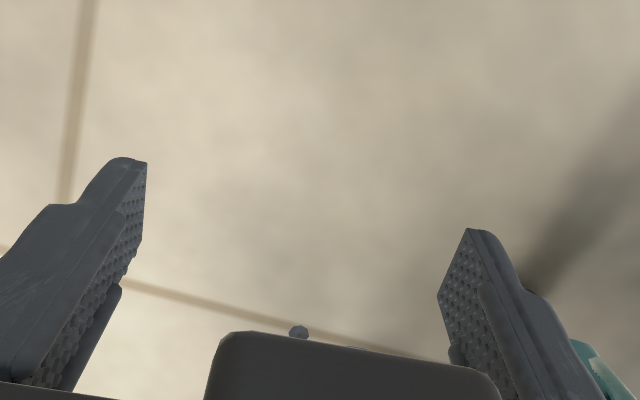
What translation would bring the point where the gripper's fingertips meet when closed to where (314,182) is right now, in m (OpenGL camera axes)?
(0.001, 0.024, -0.238)

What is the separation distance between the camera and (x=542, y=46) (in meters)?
0.346

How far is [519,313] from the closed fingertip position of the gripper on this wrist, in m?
0.065

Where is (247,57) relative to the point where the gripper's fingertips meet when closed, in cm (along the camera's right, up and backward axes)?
(-4.4, 10.7, -19.2)

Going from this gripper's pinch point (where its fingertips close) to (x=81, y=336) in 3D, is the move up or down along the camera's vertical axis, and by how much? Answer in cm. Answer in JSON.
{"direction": "down", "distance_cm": 2.0}

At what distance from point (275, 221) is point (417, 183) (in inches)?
4.56

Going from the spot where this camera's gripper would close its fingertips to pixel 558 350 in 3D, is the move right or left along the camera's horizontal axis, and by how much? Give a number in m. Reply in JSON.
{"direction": "right", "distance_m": 0.058}

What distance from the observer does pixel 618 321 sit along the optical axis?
46.6cm

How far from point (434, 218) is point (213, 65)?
0.672 ft

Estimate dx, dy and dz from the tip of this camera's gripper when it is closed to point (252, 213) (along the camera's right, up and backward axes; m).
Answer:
(-0.048, 0.000, -0.252)

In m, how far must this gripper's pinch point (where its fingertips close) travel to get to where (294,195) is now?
0.245

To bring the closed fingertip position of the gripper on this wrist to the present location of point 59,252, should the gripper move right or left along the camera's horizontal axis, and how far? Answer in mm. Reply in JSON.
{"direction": "left", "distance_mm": 47}

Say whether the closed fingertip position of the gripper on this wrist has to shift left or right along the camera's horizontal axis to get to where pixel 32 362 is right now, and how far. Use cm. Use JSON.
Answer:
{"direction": "left", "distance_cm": 4.1}

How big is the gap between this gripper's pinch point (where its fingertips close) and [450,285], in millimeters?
48

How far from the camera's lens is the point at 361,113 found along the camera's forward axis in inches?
14.53

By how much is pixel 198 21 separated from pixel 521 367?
0.301m

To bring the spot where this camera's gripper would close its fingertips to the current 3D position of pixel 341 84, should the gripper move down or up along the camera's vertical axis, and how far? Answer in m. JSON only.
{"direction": "up", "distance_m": 0.091}

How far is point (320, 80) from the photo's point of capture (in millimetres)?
357

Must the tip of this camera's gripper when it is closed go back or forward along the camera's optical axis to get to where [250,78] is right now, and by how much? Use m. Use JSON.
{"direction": "forward", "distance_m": 0.199}

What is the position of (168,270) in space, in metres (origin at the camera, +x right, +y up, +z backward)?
(-0.128, -0.060, -0.437)
